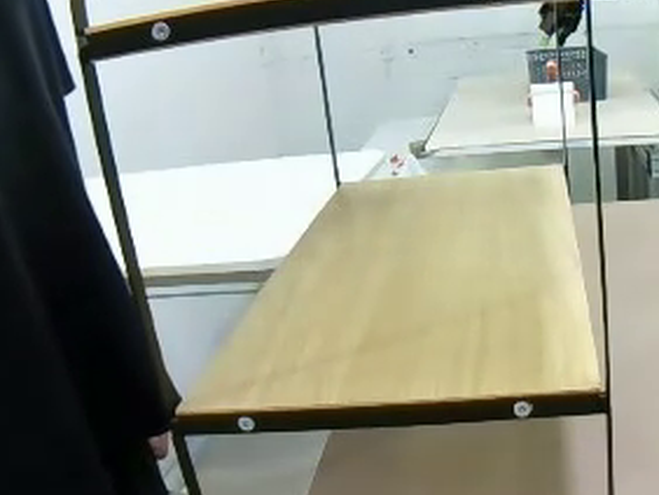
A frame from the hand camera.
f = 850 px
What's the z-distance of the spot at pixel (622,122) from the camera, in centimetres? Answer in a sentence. The estimated depth of the spot at pixel (622,122) from the camera is 199.6 centimetres.
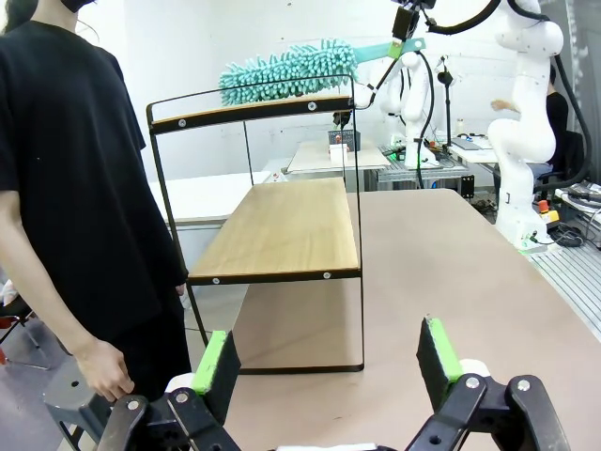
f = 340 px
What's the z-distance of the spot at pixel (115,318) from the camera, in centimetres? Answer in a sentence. The estimated depth of the spot at pixel (115,318) from the camera is 52.3 centimetres.
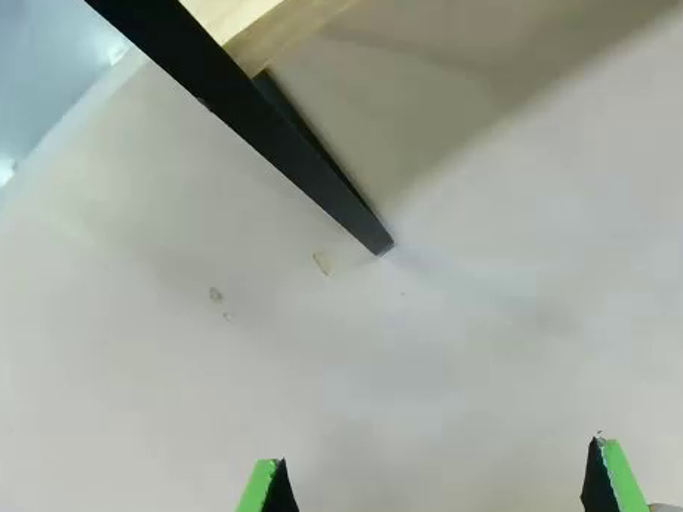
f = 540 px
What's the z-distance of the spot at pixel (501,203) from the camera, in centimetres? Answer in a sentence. The estimated depth of the spot at pixel (501,203) from the camera is 24.3 centimetres.
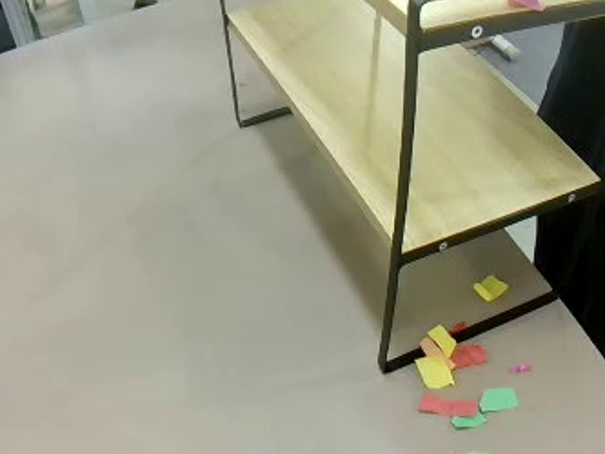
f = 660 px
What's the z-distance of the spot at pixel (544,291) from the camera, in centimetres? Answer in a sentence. The estimated depth of the spot at pixel (544,291) from the camera is 63.6 centimetres.
